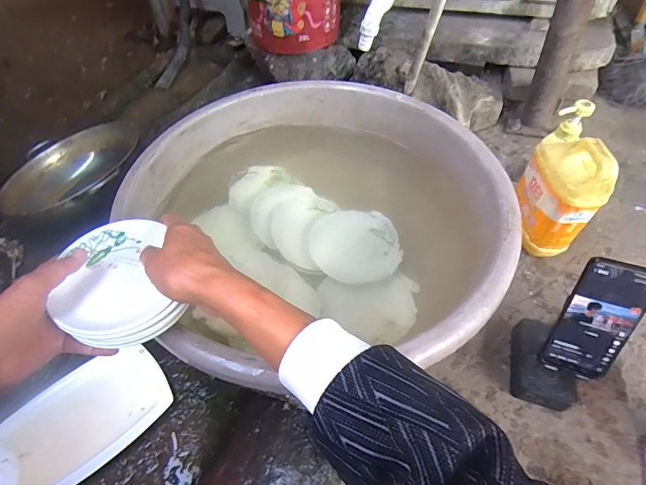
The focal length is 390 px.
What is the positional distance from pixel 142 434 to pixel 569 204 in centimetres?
80.9

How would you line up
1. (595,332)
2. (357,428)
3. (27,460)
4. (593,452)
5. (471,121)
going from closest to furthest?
(357,428) < (595,332) < (593,452) < (27,460) < (471,121)

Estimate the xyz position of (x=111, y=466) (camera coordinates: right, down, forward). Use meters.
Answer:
(-0.360, 0.380, 0.637)

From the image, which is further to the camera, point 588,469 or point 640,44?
point 640,44

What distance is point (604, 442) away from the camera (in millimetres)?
569

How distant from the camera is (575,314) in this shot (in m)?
0.504

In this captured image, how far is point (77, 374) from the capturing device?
0.738 m

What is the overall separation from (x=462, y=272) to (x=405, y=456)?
0.392 metres

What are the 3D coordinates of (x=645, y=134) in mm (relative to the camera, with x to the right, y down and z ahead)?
(882, -296, 1120)

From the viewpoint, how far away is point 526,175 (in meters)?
0.733

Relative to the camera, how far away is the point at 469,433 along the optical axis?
24.0 cm

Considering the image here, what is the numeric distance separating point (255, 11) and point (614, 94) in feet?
3.556

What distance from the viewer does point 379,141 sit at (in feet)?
2.403

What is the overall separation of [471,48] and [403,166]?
25.58 inches

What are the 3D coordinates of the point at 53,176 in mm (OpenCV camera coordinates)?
(-695, -169, 956)

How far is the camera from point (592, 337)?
0.508 m

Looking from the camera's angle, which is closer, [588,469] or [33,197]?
[588,469]

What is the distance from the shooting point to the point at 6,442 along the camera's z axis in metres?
0.658

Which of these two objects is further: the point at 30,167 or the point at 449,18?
the point at 449,18

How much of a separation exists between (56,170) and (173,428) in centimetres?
72.6

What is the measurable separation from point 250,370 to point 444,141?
485 millimetres

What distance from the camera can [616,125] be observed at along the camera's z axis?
1124 mm

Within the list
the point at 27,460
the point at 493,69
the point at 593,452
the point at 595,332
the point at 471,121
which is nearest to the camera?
the point at 595,332
